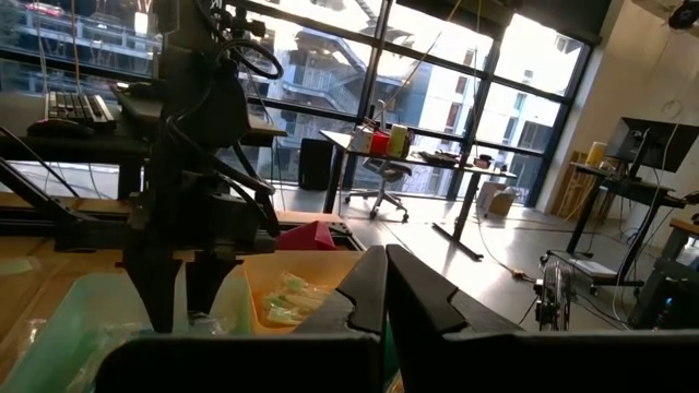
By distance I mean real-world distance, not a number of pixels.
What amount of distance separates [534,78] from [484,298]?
319.1 cm

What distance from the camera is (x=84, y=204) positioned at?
675mm

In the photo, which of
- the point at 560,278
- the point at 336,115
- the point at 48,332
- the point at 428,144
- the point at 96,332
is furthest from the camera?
the point at 428,144

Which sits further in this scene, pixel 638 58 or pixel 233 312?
pixel 638 58

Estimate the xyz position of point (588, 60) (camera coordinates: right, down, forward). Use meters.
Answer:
(2.928, -1.713, 4.435)

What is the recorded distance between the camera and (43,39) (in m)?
2.733

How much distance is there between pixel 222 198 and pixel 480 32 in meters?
4.319

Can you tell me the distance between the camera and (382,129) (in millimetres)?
2709

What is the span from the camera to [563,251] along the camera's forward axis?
3547 millimetres

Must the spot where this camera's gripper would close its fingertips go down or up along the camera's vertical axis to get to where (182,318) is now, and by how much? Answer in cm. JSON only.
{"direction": "down", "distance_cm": 10.8}

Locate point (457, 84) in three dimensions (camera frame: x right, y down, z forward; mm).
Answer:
(1152, -1277, 4054)

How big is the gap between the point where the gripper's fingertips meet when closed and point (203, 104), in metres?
0.223

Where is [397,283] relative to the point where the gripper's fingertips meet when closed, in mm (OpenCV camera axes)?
(-1, 3, -24)

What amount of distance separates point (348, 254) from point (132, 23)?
3279 millimetres

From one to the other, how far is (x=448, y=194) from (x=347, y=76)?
1884mm

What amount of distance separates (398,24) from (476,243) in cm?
233.6

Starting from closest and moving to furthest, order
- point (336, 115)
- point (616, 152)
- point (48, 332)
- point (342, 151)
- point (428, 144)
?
1. point (48, 332)
2. point (342, 151)
3. point (616, 152)
4. point (336, 115)
5. point (428, 144)

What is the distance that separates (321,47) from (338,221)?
2.990 metres

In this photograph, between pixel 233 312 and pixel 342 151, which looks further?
pixel 342 151

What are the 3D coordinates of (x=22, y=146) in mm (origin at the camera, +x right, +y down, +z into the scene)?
(-709, -104, 741)

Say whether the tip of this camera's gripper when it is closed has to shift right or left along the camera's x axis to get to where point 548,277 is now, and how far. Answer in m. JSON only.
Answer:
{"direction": "right", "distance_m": 0.956}

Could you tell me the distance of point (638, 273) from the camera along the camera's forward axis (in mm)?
3175

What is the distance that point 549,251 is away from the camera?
136.59 inches

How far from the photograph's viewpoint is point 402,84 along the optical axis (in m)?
3.704

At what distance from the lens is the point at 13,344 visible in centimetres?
36.6

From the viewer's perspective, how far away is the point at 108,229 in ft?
0.831

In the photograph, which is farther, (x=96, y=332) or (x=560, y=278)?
(x=560, y=278)
